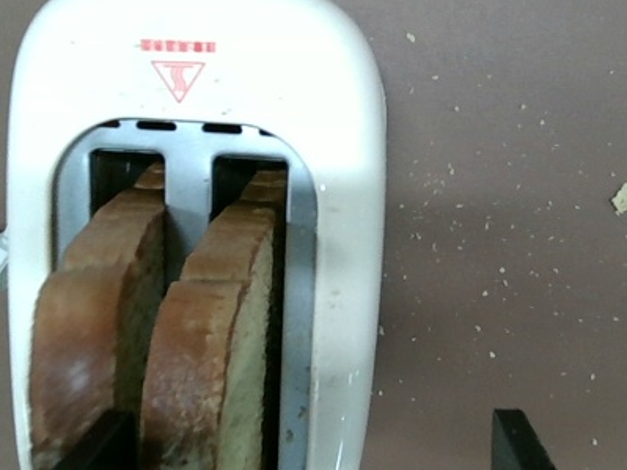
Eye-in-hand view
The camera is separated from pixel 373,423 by 39.4 centimetres.
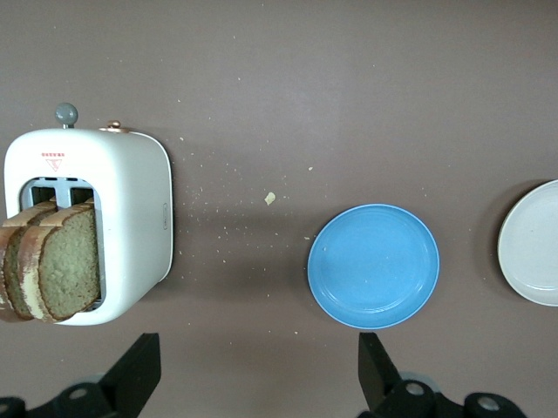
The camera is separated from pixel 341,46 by 47.6 centimetres.
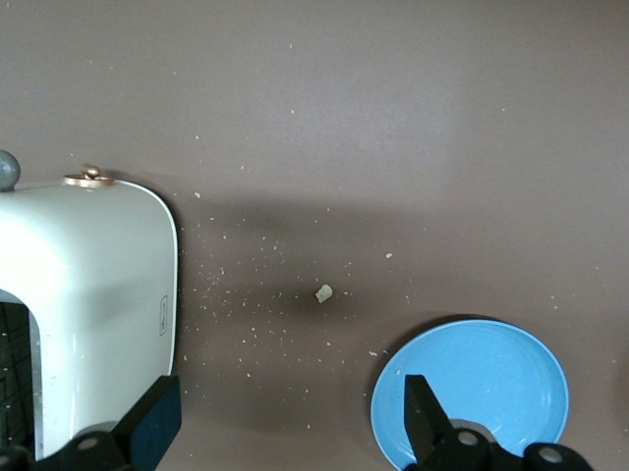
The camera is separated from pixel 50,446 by 24.5 centimetres.
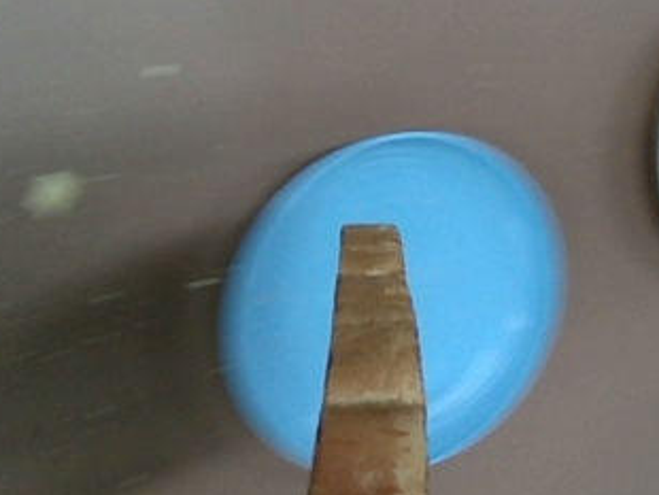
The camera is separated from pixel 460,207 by 46.9 centimetres.
